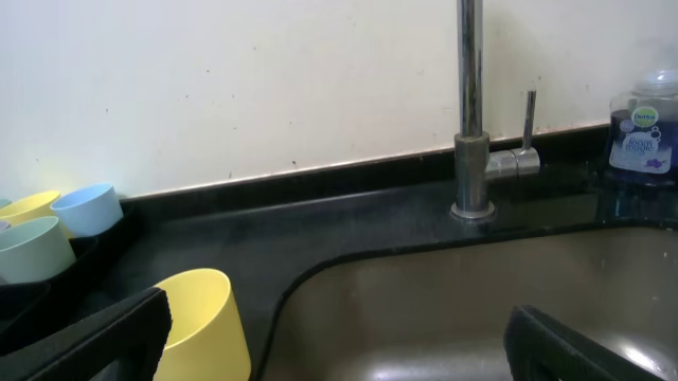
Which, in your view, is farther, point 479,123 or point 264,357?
point 479,123

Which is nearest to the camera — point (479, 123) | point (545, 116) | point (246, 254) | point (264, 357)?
point (264, 357)

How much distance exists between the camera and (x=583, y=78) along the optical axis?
17.93 inches

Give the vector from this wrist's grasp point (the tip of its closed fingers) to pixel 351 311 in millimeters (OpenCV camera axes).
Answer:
(16, 105, 314)

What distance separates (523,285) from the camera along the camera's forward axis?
15.71 inches

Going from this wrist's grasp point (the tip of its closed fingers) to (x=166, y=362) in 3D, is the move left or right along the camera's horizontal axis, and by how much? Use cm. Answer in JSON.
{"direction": "left", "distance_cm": 10.5}

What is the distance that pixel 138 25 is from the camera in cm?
45.3

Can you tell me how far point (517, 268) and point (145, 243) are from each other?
501 mm

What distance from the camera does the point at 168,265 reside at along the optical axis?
44.9cm

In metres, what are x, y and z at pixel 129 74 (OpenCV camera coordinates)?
(-0.289, -0.167, 0.480)

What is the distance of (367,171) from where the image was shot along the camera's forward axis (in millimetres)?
512

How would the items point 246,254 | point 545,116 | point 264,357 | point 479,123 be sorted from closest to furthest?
point 264,357 < point 479,123 < point 246,254 < point 545,116

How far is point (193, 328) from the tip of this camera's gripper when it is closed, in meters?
0.226

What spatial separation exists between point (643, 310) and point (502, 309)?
0.142 metres

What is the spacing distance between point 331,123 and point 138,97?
27.8 cm

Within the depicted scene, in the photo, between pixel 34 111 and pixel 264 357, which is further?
pixel 34 111

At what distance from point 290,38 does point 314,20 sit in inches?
1.48

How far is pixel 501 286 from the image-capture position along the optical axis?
0.400 m

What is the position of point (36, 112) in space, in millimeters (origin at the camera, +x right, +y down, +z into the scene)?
(-445, -121, 510)

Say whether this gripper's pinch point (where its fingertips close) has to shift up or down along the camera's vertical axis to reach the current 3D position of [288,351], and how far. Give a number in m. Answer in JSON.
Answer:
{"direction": "down", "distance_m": 0.118}

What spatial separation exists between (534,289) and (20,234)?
647 mm

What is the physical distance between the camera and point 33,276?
15.64 inches

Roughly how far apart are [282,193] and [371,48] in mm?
243

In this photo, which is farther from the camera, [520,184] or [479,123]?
[520,184]

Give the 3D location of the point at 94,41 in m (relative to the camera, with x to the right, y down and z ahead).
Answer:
(-0.327, -0.206, 0.464)

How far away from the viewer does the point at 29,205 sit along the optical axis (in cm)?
54.2

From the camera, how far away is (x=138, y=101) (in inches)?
19.52
